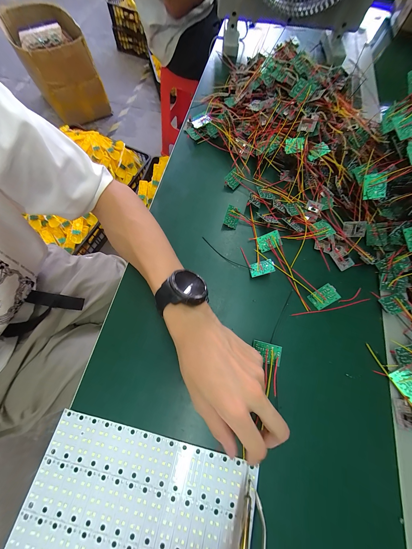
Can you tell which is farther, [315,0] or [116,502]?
[315,0]

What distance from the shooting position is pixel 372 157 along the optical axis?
32.0 cm

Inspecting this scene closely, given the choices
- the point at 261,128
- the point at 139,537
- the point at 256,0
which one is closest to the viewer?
the point at 139,537

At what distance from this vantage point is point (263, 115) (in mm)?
352

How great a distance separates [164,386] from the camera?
253mm

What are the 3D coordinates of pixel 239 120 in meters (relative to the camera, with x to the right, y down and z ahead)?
(0.066, -0.307, 0.387)

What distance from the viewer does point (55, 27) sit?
1247 millimetres

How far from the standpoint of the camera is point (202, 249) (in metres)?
0.324

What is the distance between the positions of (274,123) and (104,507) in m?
0.595

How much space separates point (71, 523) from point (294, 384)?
0.315m

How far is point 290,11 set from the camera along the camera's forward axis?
50.7 centimetres

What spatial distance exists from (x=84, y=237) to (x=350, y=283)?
3.608 feet

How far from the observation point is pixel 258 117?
36.1 cm

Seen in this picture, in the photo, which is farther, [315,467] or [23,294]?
[23,294]

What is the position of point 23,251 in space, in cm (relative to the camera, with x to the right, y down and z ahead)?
(-27.7, -3.5, 29.4)

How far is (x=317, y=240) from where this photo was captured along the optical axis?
321 millimetres

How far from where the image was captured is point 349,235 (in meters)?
0.335

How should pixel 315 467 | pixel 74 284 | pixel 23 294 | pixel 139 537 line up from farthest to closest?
pixel 74 284
pixel 23 294
pixel 315 467
pixel 139 537

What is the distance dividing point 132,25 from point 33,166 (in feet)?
8.614

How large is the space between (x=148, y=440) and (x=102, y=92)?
2003mm

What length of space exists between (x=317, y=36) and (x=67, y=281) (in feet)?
3.148

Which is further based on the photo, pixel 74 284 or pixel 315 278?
pixel 74 284

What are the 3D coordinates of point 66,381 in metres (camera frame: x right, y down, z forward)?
(-0.253, 0.194, 0.353)
